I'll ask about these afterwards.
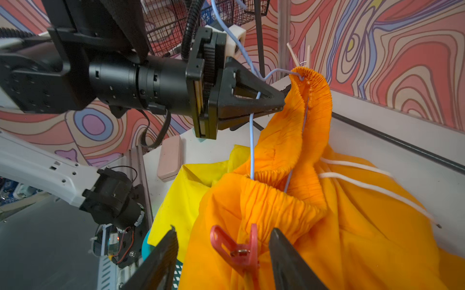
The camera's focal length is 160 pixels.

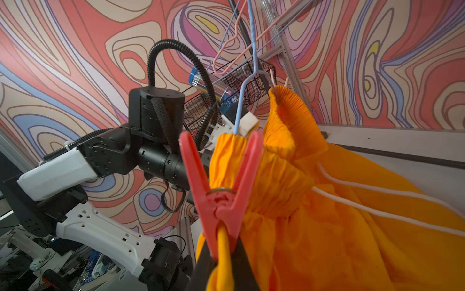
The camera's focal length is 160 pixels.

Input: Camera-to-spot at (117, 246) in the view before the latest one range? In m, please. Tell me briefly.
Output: Approximately 0.374 meters.
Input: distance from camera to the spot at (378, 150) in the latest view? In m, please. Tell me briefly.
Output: Around 0.455 meters.
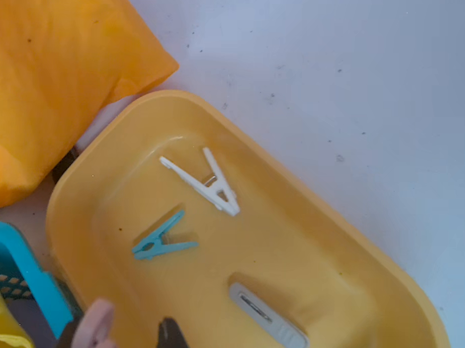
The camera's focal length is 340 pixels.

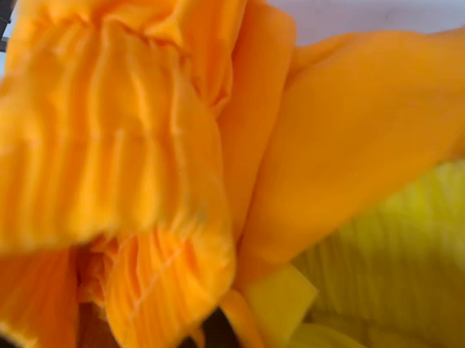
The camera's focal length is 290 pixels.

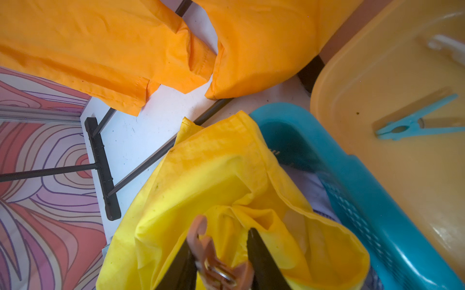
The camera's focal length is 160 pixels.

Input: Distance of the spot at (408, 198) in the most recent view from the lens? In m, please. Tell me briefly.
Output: I'd say 0.156 meters.
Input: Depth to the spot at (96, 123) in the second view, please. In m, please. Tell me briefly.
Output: Roughly 0.578 meters from the viewpoint.
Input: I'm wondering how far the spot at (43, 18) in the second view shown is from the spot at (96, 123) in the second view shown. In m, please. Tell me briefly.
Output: Just about 0.318 meters.
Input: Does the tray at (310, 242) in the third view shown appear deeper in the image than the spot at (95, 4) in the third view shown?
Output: Yes.
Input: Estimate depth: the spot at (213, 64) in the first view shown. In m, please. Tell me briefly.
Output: Roughly 0.167 meters from the viewpoint.
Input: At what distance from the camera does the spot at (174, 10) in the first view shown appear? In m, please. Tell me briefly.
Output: Estimated at 0.476 meters.
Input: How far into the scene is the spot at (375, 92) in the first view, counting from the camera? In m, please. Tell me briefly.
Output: Close to 0.517 meters.
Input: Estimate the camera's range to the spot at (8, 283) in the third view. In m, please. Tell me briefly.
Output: Roughly 0.251 meters.
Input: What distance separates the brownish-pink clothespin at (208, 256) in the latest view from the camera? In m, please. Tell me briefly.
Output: Close to 0.076 meters.
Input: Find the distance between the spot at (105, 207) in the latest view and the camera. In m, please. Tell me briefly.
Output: That's 0.463 meters.
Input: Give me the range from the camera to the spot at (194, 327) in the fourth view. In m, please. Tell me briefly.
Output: About 0.069 meters from the camera.
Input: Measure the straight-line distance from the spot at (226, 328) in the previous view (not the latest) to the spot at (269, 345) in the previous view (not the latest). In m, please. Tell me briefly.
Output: Approximately 0.022 meters.
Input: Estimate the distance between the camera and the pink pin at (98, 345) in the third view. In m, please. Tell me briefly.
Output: Estimated at 0.077 meters.
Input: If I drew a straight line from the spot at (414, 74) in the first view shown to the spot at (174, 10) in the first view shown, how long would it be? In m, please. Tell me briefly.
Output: Somewhere around 0.677 meters.
